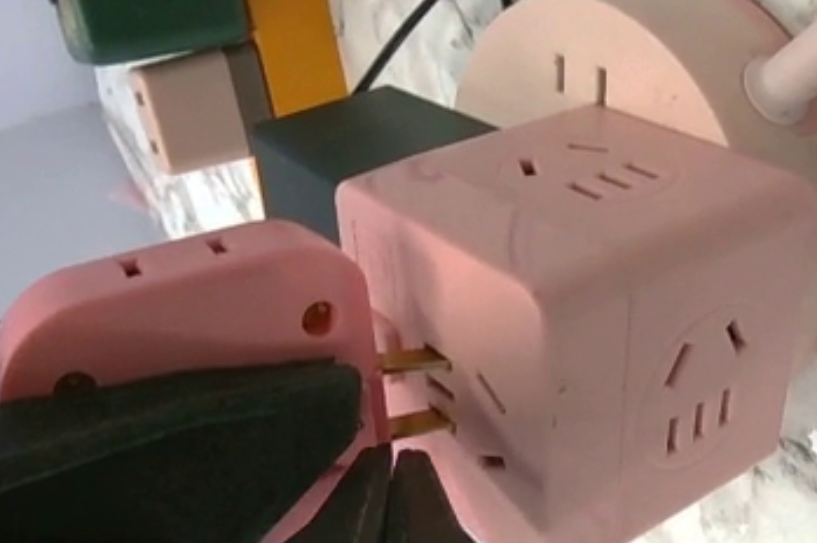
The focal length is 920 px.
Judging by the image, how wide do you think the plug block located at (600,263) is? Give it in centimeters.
Around 6.8 centimeters, I'd say.
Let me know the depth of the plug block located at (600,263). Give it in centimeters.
It's roughly 12.8 centimeters from the lens.
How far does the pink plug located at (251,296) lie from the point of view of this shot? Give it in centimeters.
Its depth is about 13.2 centimeters.
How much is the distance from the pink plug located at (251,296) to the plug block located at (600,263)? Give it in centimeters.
Just about 5.0 centimeters.
